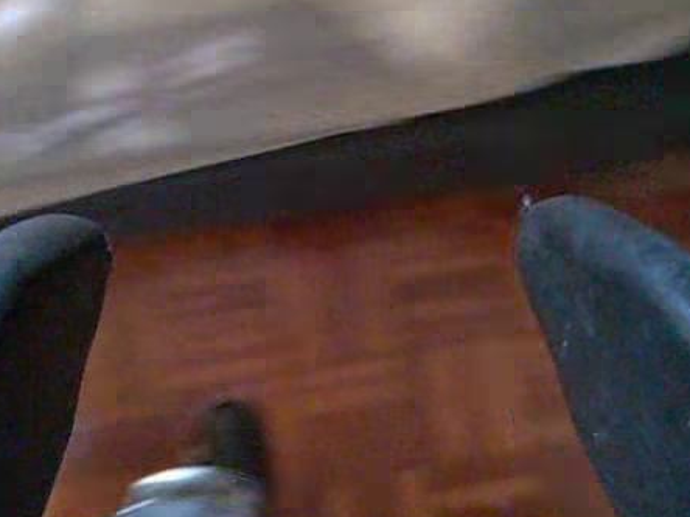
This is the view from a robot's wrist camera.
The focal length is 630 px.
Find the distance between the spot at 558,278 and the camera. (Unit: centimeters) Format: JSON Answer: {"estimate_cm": 9.0}
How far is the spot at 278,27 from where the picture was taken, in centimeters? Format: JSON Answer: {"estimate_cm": 28.8}
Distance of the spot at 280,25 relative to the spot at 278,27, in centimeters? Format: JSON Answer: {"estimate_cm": 0.1}
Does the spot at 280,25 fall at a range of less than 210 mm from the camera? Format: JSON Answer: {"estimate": false}
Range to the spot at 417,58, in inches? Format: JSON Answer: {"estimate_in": 9.9}
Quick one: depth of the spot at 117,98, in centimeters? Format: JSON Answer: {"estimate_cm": 32.4}
